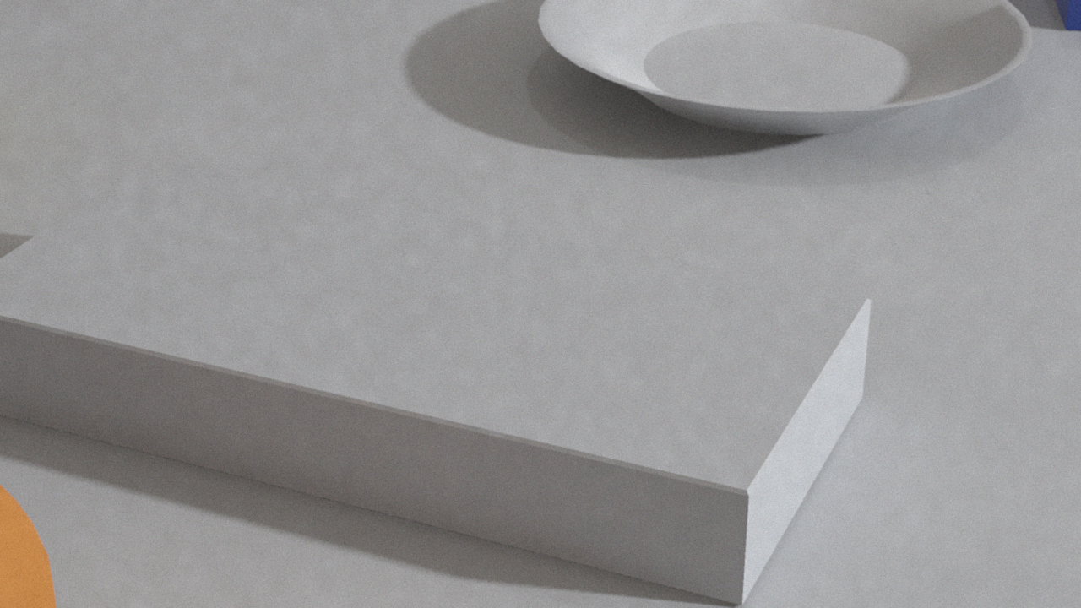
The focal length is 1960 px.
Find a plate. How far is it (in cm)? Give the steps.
Position in the image: (790, 56)
Edge pixels: (583, 67), (1014, 67)
Apparent size = 1014 - 583 = 431 px
Real size ≈ 14.1 cm
Depth = focal length · real size / apparent size = 1960 · 14.1 / 431 = 64.1 cm
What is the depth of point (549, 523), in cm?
42.7
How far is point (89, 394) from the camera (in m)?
0.468
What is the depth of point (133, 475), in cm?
46.1
